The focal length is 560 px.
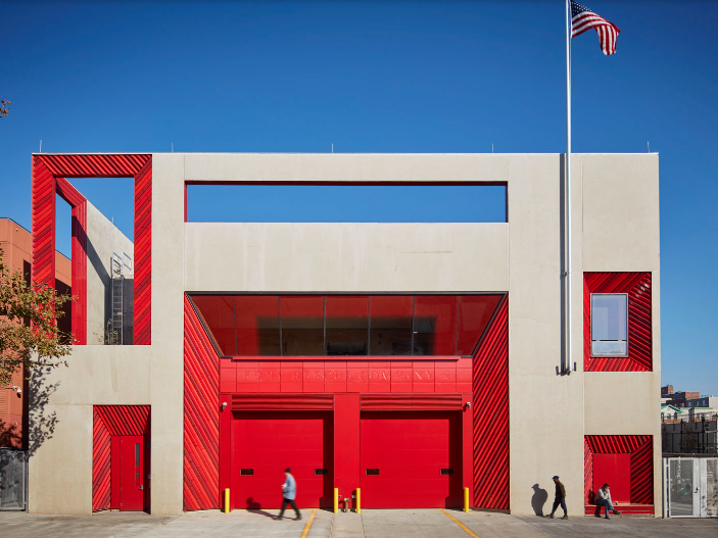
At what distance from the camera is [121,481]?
1960 centimetres

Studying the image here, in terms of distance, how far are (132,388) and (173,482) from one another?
352 centimetres

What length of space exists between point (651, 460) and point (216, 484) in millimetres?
15254

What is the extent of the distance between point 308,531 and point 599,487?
10.4 m

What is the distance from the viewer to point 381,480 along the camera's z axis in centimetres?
2018

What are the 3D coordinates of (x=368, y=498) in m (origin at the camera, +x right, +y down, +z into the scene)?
(0.32, 8.16, 20.03)

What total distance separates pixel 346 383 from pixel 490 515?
663 cm

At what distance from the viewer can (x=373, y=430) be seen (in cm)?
2036

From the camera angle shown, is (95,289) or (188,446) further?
(95,289)

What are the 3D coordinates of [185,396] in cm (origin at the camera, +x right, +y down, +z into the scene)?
(-607, 446, 1965)

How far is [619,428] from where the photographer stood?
1981cm

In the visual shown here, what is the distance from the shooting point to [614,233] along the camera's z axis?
20.3m

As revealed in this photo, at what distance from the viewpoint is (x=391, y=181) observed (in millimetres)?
20354

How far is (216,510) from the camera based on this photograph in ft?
64.3

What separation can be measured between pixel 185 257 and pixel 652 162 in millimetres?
17116

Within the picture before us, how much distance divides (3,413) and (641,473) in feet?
97.1

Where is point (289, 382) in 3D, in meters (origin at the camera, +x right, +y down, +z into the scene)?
(-2.49, 4.05, 20.15)

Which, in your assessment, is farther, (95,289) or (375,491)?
(95,289)

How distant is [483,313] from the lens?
20.3 meters

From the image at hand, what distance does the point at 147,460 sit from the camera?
19.6 m

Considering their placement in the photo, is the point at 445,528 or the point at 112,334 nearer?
the point at 445,528
